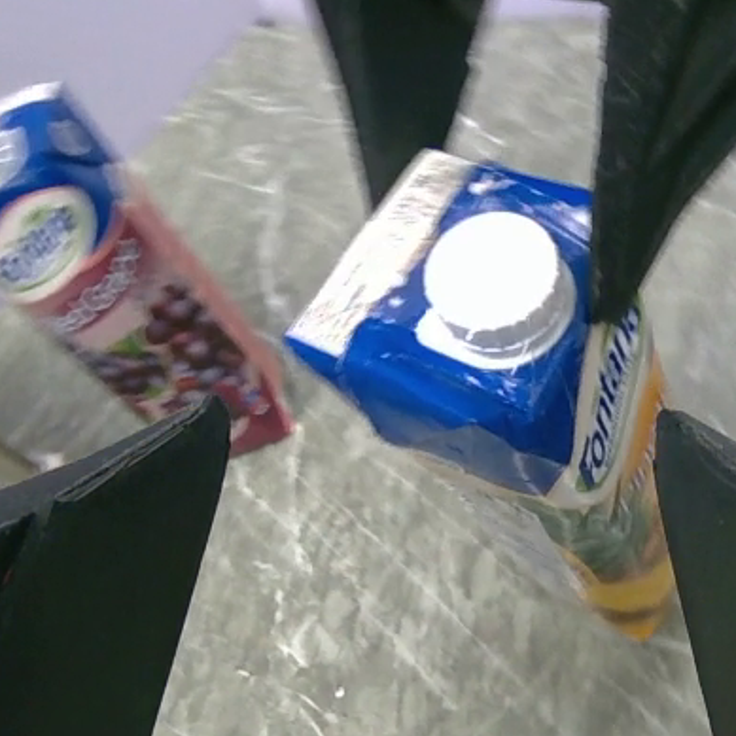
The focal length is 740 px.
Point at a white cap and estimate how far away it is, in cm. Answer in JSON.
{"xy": [498, 279], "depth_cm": 15.3}
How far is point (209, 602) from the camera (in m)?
0.408
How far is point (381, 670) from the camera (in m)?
0.362
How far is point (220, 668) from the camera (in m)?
0.384
